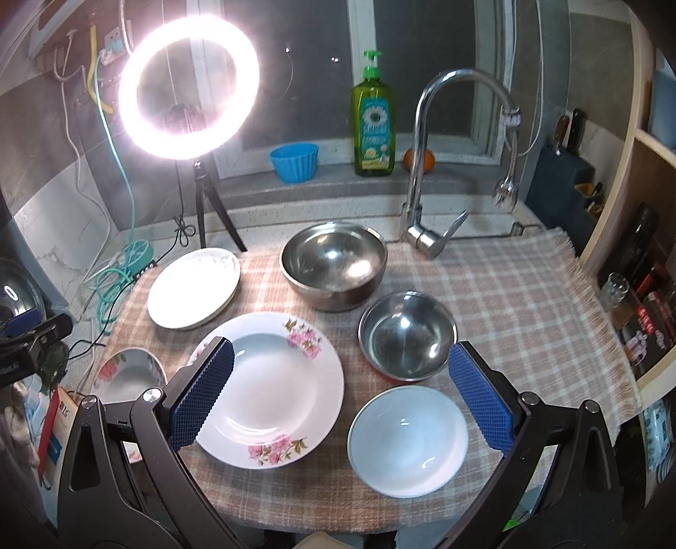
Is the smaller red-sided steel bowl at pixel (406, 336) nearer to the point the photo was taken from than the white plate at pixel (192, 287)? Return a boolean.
True
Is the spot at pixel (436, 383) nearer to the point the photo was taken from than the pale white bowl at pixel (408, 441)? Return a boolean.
False
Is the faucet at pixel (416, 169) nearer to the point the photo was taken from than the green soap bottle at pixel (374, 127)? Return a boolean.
True
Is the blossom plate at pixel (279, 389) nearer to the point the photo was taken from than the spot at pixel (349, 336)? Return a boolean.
True
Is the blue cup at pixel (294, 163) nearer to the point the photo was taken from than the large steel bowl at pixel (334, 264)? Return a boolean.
False
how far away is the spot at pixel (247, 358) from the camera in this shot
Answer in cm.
31.0 cm
